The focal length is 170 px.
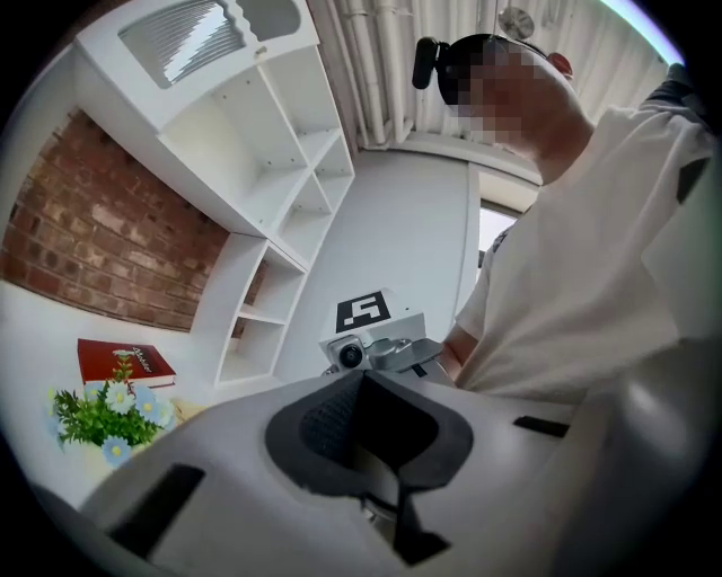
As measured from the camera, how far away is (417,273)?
1.024 m

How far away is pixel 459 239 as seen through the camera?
1050mm

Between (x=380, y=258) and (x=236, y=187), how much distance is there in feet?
2.817

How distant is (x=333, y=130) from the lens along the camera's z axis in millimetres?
629

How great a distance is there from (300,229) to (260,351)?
63.9 cm

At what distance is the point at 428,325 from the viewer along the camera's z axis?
932 millimetres

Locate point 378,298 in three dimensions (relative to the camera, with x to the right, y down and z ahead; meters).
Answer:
(0.017, 0.012, 0.175)

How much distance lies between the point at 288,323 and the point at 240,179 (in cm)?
64.9

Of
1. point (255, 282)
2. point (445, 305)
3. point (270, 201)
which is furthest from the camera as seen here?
point (445, 305)

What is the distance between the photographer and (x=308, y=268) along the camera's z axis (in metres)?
0.769

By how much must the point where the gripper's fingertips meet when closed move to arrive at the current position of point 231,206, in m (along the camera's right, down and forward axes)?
(-0.342, -0.260, 0.240)

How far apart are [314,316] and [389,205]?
3.156 feet

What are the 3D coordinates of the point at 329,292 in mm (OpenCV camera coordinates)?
(-203, 35, 1061)

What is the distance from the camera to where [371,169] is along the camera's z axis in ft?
4.482

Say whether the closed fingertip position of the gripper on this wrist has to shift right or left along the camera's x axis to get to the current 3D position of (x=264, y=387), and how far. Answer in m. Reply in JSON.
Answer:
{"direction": "left", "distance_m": 0.385}

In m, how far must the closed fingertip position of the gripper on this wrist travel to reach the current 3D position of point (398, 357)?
0.027

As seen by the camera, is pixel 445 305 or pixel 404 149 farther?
pixel 404 149

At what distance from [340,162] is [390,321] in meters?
1.030

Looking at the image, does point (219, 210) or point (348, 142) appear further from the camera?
point (348, 142)

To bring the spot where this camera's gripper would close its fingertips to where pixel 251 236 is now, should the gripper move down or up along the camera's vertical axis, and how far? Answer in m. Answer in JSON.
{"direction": "up", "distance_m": 0.233}

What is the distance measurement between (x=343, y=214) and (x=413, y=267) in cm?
66.3

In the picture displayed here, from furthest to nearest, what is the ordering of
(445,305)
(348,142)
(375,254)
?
(348,142)
(375,254)
(445,305)

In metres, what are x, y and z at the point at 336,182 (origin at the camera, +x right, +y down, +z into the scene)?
(-0.151, -0.627, 0.915)

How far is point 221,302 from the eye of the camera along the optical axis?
470 millimetres

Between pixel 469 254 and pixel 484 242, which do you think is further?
pixel 484 242

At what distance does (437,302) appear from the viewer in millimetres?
959

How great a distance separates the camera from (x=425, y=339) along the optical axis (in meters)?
0.146
